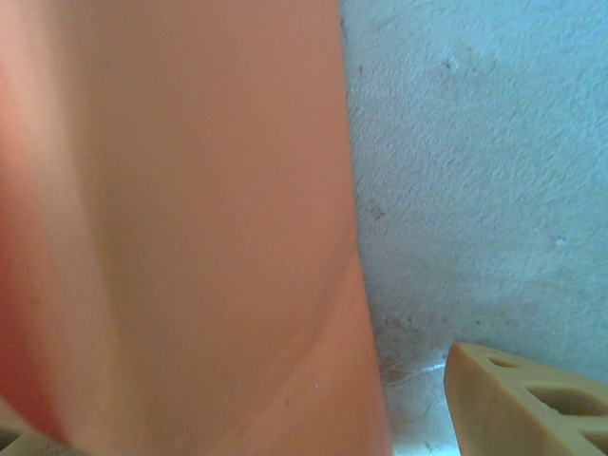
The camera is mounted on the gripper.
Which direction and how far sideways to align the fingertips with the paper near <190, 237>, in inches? 1.1 inches to the left.
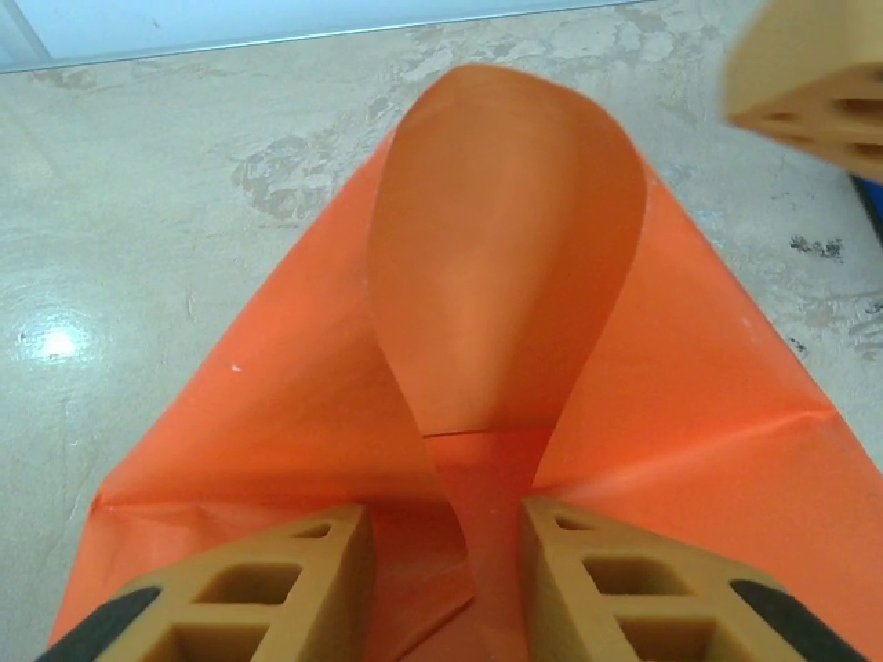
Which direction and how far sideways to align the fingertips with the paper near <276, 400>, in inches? 1.0 inches to the left.
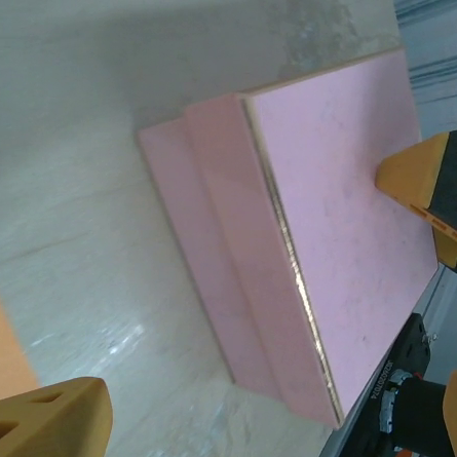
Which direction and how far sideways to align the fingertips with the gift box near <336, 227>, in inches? 1.1 inches to the right.
